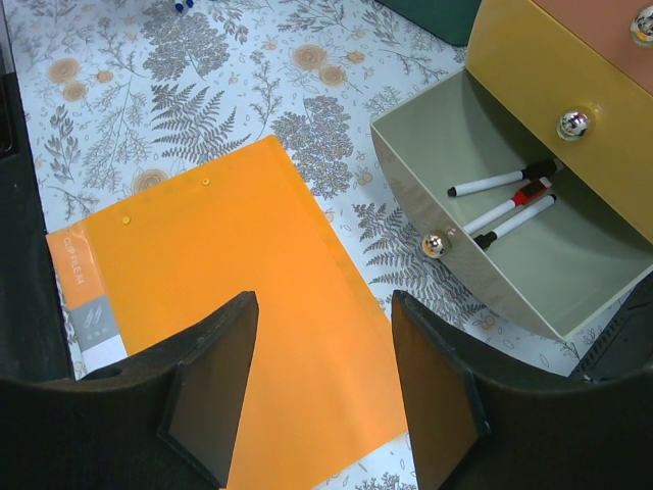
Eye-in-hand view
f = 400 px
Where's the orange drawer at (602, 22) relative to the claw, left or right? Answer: Right.
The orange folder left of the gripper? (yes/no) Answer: Yes.
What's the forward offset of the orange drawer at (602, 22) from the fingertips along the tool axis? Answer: 16.3 centimeters.
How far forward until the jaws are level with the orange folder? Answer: 18.9 centimeters.
